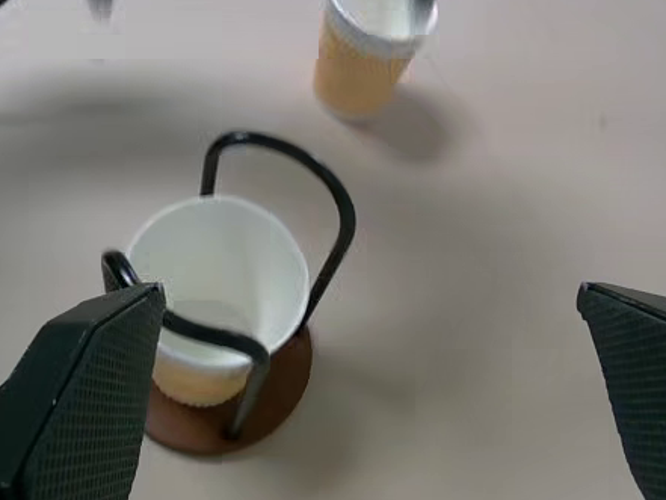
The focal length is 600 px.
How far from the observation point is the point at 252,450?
28.9 centimetres

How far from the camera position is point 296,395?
303 mm

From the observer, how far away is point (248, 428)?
0.288 metres

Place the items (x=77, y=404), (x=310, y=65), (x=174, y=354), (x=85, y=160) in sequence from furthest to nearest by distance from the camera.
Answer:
(x=310, y=65), (x=85, y=160), (x=174, y=354), (x=77, y=404)

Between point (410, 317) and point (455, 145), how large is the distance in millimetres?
154

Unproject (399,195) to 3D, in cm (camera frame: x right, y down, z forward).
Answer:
(4.4, -3.6, 40.0)

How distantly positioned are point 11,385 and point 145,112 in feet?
1.100

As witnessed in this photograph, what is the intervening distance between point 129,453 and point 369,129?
36.3 cm

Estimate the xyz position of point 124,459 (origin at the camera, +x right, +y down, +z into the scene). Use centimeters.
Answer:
(-2.9, 2.9, 8.2)

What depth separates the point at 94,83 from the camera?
0.374 metres

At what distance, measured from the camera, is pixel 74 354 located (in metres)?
0.070

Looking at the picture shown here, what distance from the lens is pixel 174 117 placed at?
1.247ft

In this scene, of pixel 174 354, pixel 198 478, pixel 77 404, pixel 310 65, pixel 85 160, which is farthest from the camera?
pixel 310 65

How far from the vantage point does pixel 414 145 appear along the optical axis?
0.427m

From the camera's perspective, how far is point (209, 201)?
0.241 metres

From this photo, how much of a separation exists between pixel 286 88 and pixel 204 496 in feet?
0.896

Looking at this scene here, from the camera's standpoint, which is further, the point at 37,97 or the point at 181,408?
the point at 37,97

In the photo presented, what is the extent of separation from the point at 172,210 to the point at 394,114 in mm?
246

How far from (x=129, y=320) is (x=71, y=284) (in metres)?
0.247

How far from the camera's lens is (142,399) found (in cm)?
9.1

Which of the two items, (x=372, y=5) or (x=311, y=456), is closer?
(x=311, y=456)

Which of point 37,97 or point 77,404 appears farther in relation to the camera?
point 37,97

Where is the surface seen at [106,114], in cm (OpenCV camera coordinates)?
(-14.2, -8.5, 36.5)
